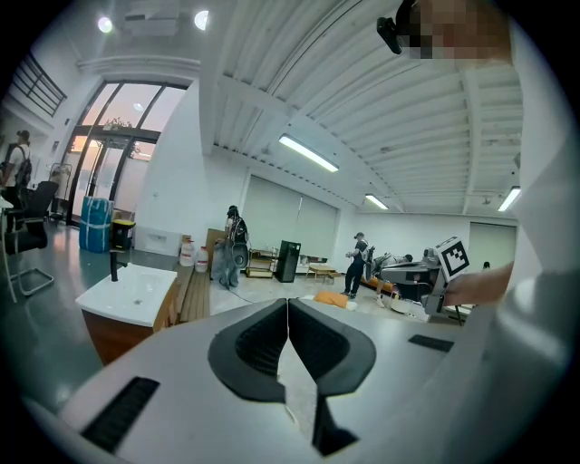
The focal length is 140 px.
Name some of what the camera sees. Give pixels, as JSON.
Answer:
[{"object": "white-topped desk", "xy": [127, 295]}]

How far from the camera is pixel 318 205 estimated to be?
4508 millimetres

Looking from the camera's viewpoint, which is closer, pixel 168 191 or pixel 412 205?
pixel 168 191

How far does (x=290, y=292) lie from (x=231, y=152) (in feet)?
11.477

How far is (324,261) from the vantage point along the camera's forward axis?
4.870 meters

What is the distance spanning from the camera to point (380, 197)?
145.14 inches

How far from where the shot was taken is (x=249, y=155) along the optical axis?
9.908 feet

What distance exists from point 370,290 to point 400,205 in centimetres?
280.6

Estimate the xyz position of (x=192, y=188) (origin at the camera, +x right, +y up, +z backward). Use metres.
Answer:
(-2.079, 1.026, -2.557)

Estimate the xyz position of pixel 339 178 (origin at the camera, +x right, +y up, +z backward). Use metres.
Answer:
(1.349, 1.494, -3.317)

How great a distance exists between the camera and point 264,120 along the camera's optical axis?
1.794 metres

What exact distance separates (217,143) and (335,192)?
3.766m

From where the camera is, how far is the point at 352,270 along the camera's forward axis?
9.325 feet

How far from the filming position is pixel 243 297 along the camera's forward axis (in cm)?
216.8

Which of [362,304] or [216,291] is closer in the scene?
[216,291]

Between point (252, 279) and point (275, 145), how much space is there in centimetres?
297.8

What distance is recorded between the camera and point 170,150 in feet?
7.157

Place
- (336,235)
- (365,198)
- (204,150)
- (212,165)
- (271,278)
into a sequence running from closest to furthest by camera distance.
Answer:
(204,150) → (212,165) → (271,278) → (365,198) → (336,235)
